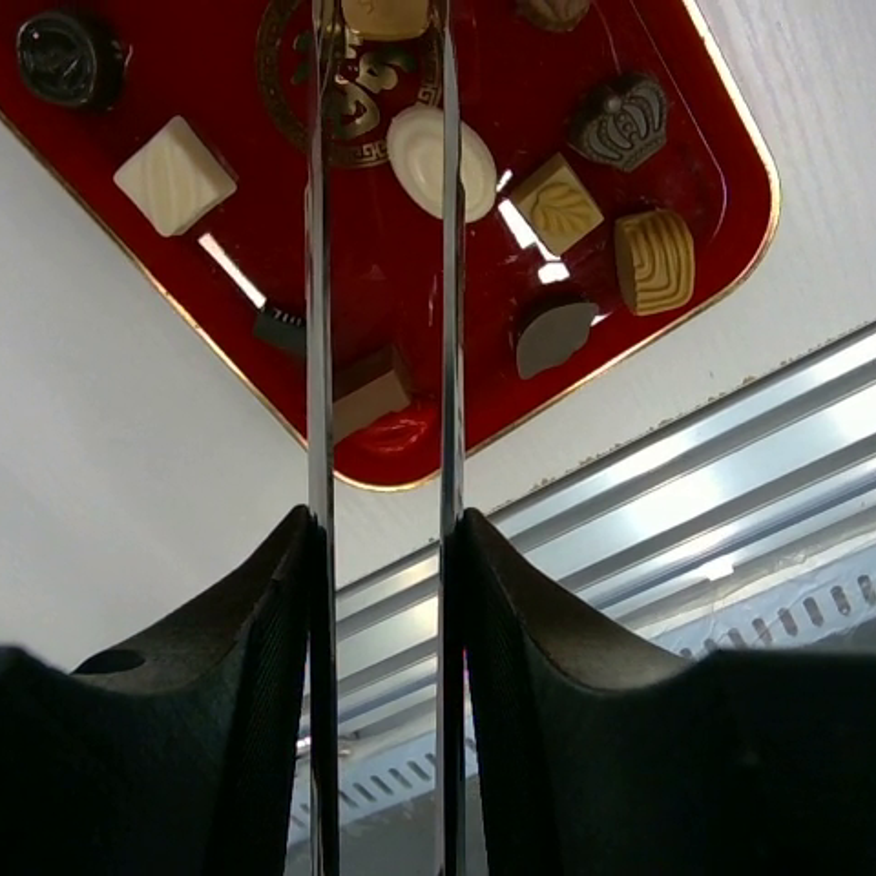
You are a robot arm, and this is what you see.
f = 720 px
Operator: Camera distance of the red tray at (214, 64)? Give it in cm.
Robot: 21 cm.
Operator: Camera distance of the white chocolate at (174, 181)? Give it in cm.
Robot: 21 cm.
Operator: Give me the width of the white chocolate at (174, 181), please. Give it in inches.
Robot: 1 in.
